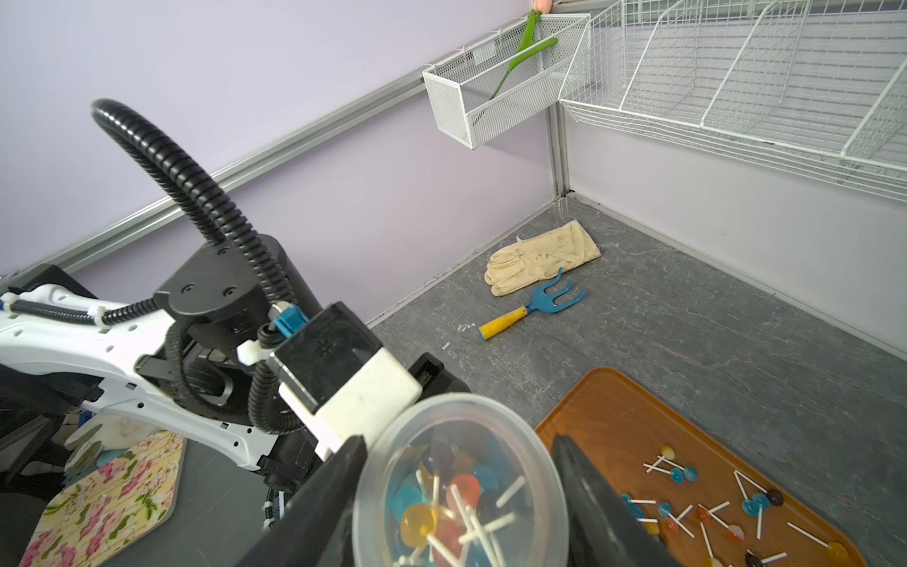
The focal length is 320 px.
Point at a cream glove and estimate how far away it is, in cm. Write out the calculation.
Position in the image: (530, 261)
Edges: (484, 275), (590, 237)
Apparent span = sqrt((590 - 484)^2 + (275 - 237)^2) = 113 px
Real span ≈ 24.6 cm
Distance from the camera = focal length * real span / apparent span = 320 * 24.6 / 113 = 69.7 cm
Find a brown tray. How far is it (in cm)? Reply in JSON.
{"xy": [619, 422], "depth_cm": 45.6}
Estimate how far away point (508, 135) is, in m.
0.74
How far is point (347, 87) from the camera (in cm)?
55.6
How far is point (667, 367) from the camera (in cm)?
48.8
